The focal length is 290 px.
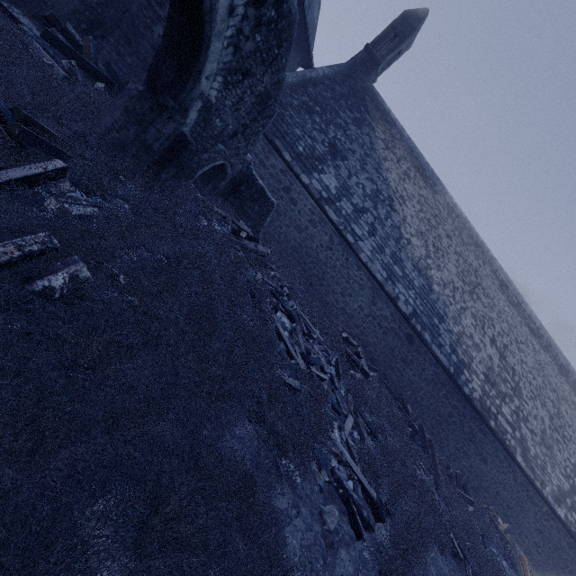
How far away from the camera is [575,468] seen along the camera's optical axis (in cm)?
1520

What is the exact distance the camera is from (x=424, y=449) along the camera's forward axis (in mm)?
10922

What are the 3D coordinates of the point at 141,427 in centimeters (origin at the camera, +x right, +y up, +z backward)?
(-135, -128, -265)

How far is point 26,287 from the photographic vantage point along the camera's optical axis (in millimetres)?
2611

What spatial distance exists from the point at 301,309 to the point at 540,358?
16.4m

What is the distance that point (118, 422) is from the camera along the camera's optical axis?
2568 millimetres

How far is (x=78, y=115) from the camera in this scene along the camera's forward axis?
5.21m

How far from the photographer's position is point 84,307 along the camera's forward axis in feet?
9.15

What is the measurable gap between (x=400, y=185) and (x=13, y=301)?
617 inches

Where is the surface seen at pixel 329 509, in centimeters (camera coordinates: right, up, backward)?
(63, -336, -436)

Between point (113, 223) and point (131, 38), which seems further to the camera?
point (131, 38)

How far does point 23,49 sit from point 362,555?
32.9ft

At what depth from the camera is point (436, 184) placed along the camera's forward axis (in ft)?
55.2

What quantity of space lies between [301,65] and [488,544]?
79.8 ft

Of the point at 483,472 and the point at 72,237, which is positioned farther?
the point at 483,472

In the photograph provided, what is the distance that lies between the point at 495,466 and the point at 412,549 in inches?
463

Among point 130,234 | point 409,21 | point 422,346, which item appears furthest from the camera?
point 409,21

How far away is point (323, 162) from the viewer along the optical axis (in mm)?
12602

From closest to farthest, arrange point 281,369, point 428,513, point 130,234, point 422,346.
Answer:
point 130,234 → point 281,369 → point 428,513 → point 422,346

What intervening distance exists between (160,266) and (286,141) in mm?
9700

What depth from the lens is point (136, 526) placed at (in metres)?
2.27

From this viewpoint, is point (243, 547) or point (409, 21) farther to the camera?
point (409, 21)

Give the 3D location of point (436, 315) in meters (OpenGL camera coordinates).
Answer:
(6.82, -1.26, -13.26)
